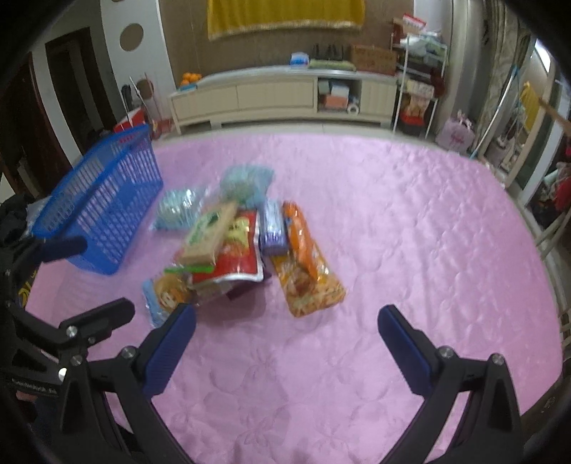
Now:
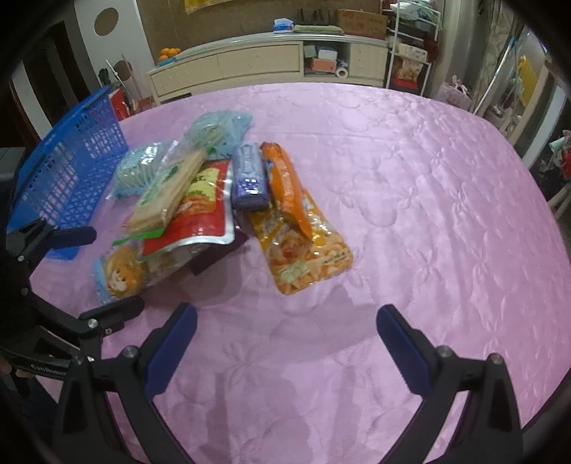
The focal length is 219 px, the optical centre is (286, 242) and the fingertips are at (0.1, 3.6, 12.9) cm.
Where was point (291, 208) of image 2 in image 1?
[304, 258]
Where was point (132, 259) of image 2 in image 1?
[181, 284]
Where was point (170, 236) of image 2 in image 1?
[216, 272]
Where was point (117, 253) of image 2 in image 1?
[167, 278]
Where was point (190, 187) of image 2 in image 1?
[228, 234]
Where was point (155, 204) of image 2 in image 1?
[204, 246]
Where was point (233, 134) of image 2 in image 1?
[259, 189]
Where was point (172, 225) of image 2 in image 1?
[218, 263]
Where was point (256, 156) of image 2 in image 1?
[278, 213]
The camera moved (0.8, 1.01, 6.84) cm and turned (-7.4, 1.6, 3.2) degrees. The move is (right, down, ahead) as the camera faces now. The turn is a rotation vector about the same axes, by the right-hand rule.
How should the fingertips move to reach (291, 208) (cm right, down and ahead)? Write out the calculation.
Match in image 1: (304, 258)
Lens distortion: small
Without the rotation = (304, 258) rotated by (7.4, -1.6, -3.2) degrees = (298, 229)
Shift in y = 229 − 208 = 21 px
Pixels from centre = 229 − 242 = -13 px
Depth = (focal length × move down − pixels from centre × move ahead) / shift = (219 × 1.01 − (-13) × 6.84) / 21 = (221.19 − (-88.92)) / 21 = 310.11 / 21 = 14.8 cm
Right of the camera = (x − centre x) × depth / focal length = (291 − 286) × 14.8 / 219 = 0.3 cm
Down from the camera = (y − centre y) × depth / focal length = (208 − 242) × 14.8 / 219 = -2.3 cm
From the fingertips = (right, down, depth) − fingertips = (0.3, -2.3, 14.8) − (0.1, 3.6, 12.9) = (0.2, -5.9, 1.9) cm
Between the fingers? no
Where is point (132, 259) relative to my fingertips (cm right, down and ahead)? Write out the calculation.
Match in image 1: (181, 284)
Lens distortion: too large to triangulate
Depth ≈ 14.1 cm
Right of the camera ≈ -12.1 cm
Down from the camera ≈ 1.4 cm
From the fingertips = (right, down, depth) − fingertips = (-12.1, 1.4, 14.1) − (0.1, 3.6, 12.9) = (-12.2, -2.2, 1.2) cm
Between the fingers? no
